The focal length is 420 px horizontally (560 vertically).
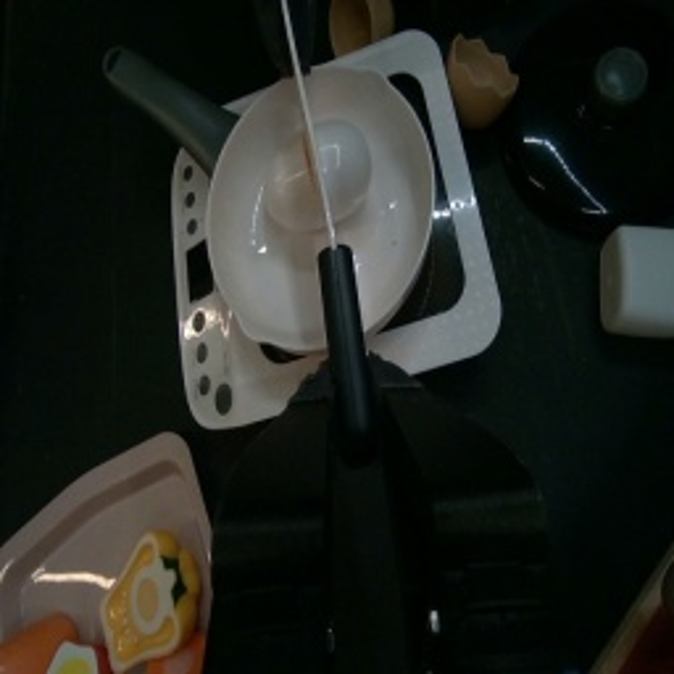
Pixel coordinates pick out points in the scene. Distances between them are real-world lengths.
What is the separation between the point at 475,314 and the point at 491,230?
0.068 m

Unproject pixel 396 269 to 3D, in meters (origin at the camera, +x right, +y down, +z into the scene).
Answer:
(0.032, -0.027, 0.220)

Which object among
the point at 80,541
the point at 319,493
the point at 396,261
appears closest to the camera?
the point at 319,493

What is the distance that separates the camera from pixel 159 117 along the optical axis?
0.821 feet

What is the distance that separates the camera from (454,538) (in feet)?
0.239

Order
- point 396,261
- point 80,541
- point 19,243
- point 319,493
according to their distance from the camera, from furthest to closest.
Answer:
1. point 19,243
2. point 80,541
3. point 396,261
4. point 319,493

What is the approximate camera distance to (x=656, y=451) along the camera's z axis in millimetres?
221

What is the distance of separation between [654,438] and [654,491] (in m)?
0.021

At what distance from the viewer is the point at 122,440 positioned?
29.1 cm

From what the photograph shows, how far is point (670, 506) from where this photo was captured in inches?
8.45

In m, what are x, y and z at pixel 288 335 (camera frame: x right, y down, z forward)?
(-0.025, -0.001, 0.216)

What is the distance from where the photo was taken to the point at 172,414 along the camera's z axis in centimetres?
28.7

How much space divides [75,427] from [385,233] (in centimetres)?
25.0

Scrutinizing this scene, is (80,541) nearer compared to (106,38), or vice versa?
(80,541)

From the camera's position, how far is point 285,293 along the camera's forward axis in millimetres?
231

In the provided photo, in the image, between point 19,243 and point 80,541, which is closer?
point 80,541

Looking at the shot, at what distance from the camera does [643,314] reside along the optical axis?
0.213 meters

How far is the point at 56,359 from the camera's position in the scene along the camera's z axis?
1.047 ft

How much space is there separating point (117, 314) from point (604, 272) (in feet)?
1.092

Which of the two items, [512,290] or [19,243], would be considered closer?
[512,290]

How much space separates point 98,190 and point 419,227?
285 millimetres

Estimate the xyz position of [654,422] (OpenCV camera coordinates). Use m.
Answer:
(0.174, 0.035, 0.224)
